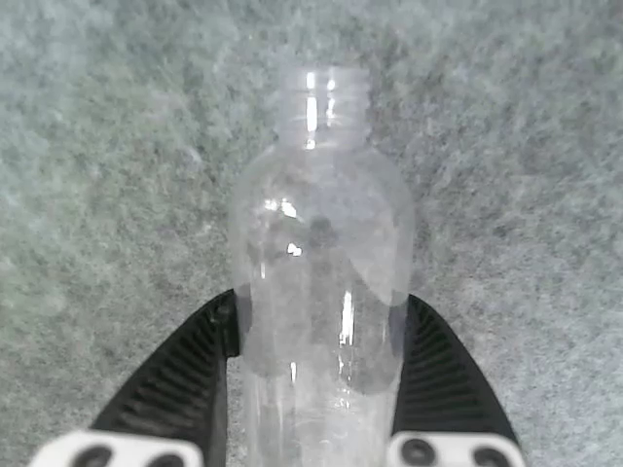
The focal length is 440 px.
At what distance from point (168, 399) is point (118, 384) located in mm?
81

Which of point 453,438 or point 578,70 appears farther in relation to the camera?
point 578,70

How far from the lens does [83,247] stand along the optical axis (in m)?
0.13

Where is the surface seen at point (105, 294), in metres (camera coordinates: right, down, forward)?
(-0.068, 0.019, 0.140)

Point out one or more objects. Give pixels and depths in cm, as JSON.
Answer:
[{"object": "topless bottle", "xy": [322, 244], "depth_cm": 12.6}]

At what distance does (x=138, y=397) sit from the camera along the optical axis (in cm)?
8.6

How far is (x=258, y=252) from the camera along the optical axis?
12.6cm

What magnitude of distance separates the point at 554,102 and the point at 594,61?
14mm

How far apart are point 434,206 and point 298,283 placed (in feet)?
0.16

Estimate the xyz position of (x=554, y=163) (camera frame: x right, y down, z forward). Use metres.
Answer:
(0.069, -0.021, 0.130)

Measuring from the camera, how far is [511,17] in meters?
0.11

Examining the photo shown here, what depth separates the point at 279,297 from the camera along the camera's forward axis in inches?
5.16

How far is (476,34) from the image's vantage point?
0.379 ft

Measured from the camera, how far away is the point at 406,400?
9.1 cm

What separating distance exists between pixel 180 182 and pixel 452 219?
3.24 inches

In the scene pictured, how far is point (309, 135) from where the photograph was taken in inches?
4.51
